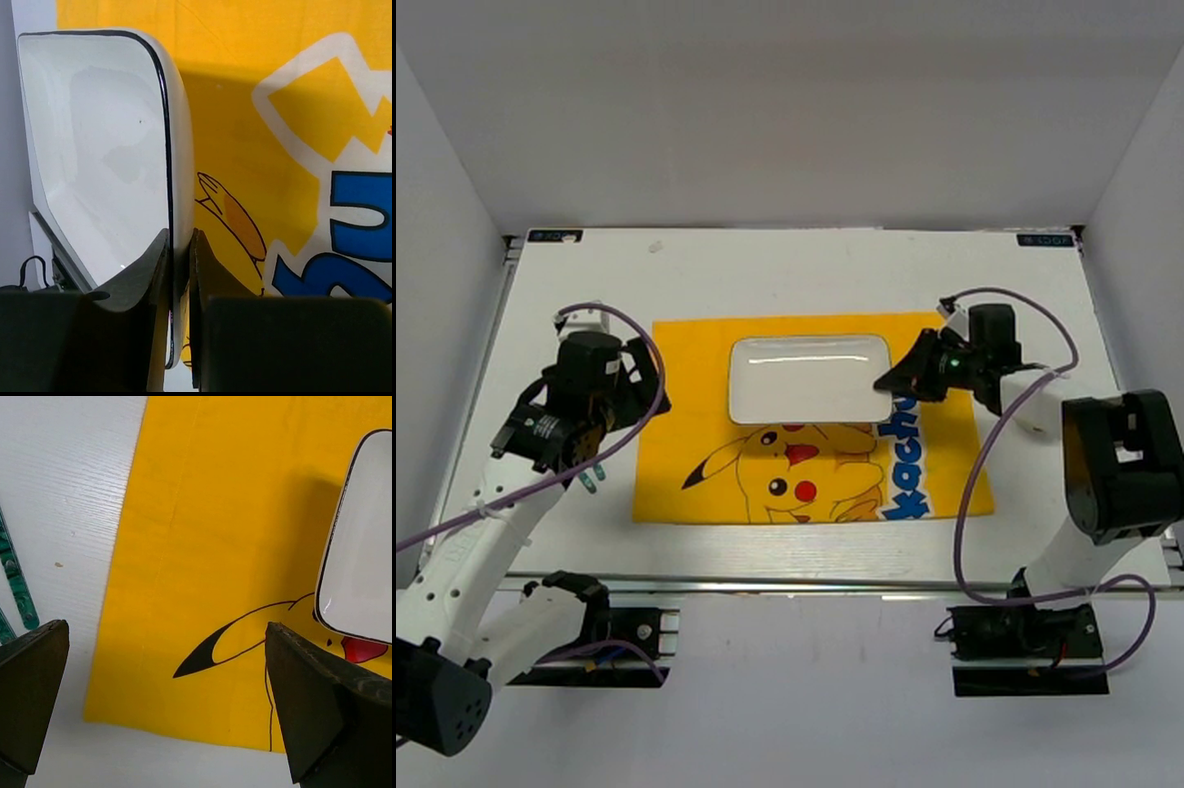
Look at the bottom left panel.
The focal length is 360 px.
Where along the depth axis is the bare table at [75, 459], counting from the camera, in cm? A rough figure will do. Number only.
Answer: 30
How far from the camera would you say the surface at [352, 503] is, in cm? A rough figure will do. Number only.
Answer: 28
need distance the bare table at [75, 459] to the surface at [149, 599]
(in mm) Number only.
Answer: 136
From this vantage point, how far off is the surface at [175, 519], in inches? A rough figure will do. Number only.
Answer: 13
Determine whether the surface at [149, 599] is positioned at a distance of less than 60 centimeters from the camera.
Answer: yes
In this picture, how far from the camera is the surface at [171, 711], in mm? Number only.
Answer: 326
